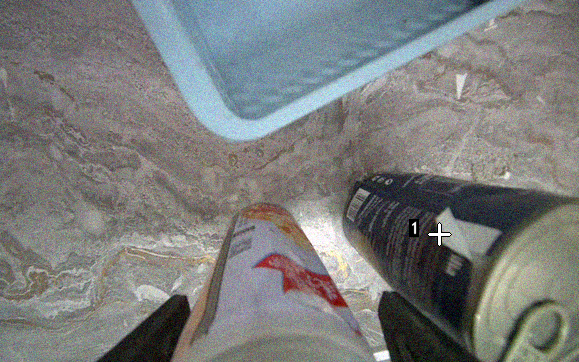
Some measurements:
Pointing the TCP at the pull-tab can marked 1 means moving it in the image up.
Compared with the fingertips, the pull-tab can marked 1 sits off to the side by seven centimetres to the right.
